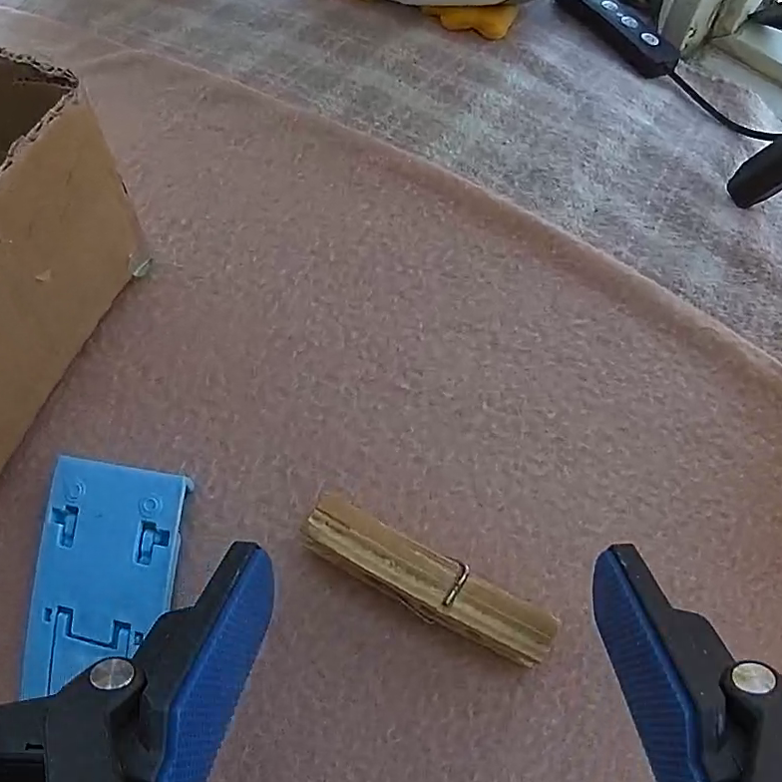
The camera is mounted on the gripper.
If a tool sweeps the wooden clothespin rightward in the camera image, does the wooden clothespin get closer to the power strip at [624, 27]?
Yes.

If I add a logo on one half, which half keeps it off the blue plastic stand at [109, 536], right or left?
Right.

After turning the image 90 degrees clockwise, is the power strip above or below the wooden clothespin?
Below.

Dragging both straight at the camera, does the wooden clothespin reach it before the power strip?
Yes.

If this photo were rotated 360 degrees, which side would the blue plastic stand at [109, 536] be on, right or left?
Left.

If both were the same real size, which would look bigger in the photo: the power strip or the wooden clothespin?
The wooden clothespin.

